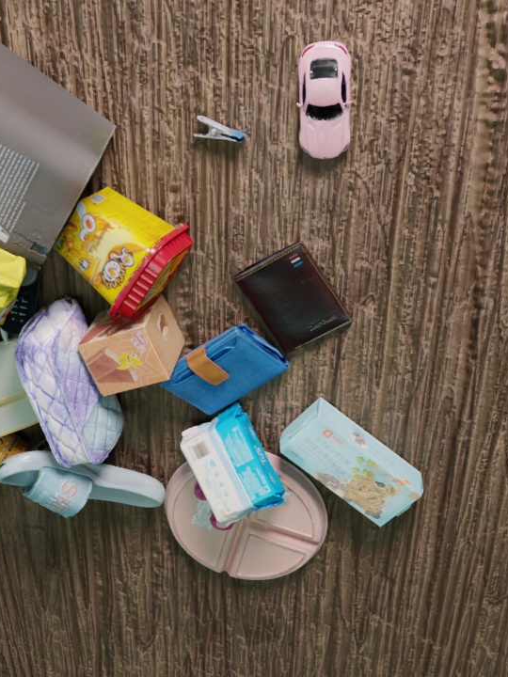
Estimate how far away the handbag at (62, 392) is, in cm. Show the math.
Opposite edges: (38, 311), (98, 463)
True span across the line of sight ≈ 20.8 cm
Span in pixels = √((98 − 38)² + (463 − 311)²) = 163 px
Focal length ≈ 860 px
Distance from the camera = focal length × true span ÷ span in pixels = 860 × 20.8 ÷ 163 = 109.7 cm
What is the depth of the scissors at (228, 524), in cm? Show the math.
Opposite edges: (194, 486), (285, 500)
True span across the line of sight ≈ 12.4 cm
Span in pixels = √((285 − 194)² + (500 − 486)²) = 92 px
Distance from the camera = focal length × true span ÷ span in pixels = 860 × 12.4 ÷ 92 = 115.9 cm
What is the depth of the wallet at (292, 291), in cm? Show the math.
Opposite edges: (266, 257), (318, 338)
True span across the line of sight ≈ 11.5 cm
Span in pixels = √((318 − 266)² + (338 − 257)²) = 96 px
Distance from the camera = focal length × true span ÷ span in pixels = 860 × 11.5 ÷ 96 = 103.0 cm
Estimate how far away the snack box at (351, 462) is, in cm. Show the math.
Opposite edges: (294, 420), (409, 507)
True span across the line of sight ≈ 18.3 cm
Span in pixels = √((409 − 294)² + (507 − 420)²) = 144 px
Distance from the camera = focal length × true span ÷ span in pixels = 860 × 18.3 ÷ 144 = 109.3 cm
